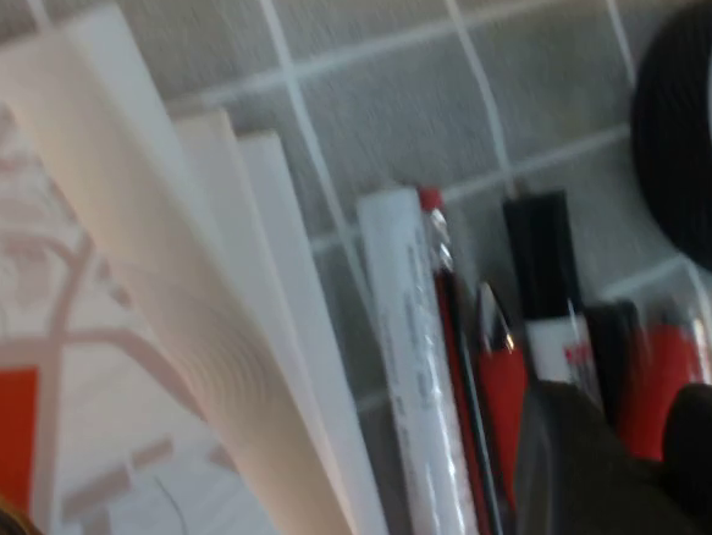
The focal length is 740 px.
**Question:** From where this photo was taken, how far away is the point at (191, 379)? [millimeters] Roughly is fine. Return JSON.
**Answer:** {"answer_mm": 136}

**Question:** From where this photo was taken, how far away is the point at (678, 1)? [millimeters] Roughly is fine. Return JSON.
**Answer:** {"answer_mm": 222}

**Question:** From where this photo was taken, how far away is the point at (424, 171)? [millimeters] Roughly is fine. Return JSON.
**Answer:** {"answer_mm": 191}

